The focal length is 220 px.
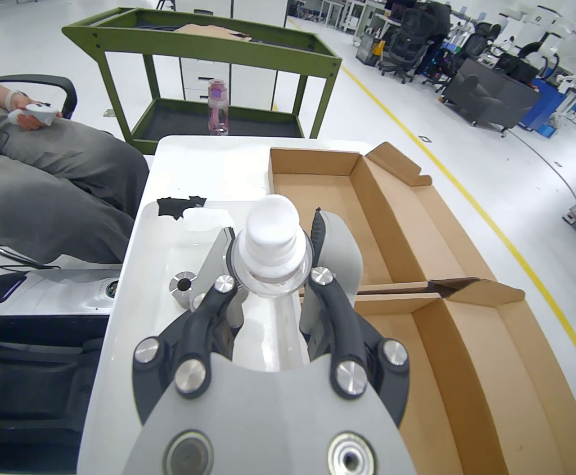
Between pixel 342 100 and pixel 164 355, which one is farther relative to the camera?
pixel 342 100

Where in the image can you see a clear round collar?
(271,234)

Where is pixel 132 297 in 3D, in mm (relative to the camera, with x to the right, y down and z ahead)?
(-179, 82, 250)

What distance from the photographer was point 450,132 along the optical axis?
2.51 m

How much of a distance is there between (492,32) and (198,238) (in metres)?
4.64

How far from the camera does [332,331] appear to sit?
0.07 metres

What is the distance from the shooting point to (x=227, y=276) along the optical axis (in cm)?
9.2

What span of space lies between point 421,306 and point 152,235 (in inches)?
16.83

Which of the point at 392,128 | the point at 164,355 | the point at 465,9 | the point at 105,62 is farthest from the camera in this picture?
the point at 465,9

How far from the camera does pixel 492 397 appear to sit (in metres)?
0.23

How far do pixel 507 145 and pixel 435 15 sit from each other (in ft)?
7.31

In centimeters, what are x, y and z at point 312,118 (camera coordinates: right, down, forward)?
(29.0, -108.3, 208.1)

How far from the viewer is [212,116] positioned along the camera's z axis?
81.8 centimetres

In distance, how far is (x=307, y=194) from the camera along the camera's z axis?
48.4 centimetres

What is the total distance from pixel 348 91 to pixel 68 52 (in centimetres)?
347.7

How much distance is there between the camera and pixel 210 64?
1.63m

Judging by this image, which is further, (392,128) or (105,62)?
(392,128)

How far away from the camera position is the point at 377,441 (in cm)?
4.6
